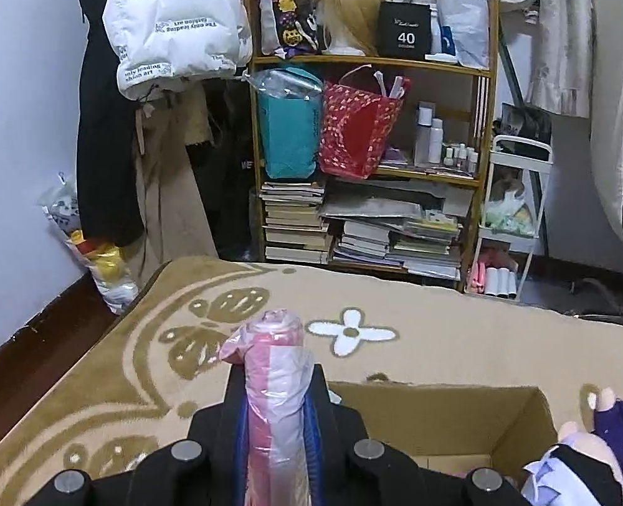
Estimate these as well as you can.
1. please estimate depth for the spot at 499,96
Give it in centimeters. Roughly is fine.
114
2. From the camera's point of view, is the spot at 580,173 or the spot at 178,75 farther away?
spot at 580,173
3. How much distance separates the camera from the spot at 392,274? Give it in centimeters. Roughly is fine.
126
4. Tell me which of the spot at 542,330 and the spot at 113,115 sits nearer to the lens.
spot at 542,330
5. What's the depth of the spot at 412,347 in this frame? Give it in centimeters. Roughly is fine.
46
